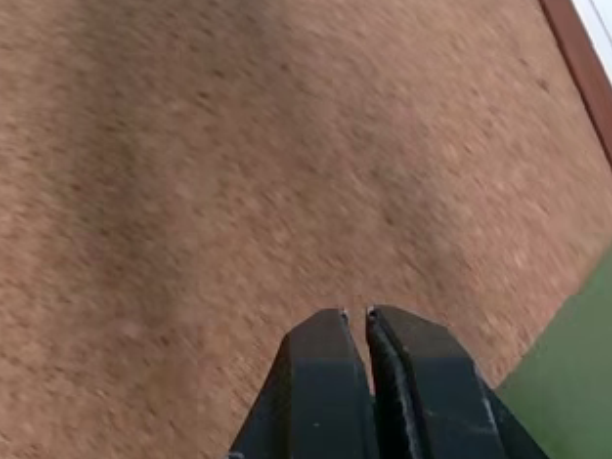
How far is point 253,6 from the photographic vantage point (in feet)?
0.72

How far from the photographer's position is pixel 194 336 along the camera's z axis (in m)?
0.15

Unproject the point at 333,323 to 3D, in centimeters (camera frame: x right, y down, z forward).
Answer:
(0.3, 1.1, 8.8)

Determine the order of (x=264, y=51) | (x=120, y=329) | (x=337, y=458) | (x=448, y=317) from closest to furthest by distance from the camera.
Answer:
(x=337, y=458) < (x=120, y=329) < (x=448, y=317) < (x=264, y=51)

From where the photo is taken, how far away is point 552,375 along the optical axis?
0.07 meters

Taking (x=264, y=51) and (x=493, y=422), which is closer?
(x=493, y=422)

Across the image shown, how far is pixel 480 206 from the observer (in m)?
0.21

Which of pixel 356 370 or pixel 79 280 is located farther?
pixel 79 280

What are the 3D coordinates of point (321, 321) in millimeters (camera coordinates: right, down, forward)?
(2, 11, 89)

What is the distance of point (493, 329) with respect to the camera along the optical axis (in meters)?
0.19

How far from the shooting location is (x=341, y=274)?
0.579 ft

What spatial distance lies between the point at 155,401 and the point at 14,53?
0.09 meters

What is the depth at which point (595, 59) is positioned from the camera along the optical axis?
0.962 ft

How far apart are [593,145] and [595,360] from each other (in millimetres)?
211

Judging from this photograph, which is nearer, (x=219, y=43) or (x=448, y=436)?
(x=448, y=436)

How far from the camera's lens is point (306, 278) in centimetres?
17.1

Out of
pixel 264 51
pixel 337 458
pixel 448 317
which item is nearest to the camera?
pixel 337 458

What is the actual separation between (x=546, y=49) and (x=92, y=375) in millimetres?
217

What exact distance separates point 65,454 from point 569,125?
0.20 m

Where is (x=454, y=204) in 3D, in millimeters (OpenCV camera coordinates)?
(41, -7, 210)

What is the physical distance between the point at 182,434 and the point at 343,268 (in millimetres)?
59

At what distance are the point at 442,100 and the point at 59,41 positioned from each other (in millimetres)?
115

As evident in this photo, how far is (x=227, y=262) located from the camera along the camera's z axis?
0.535ft
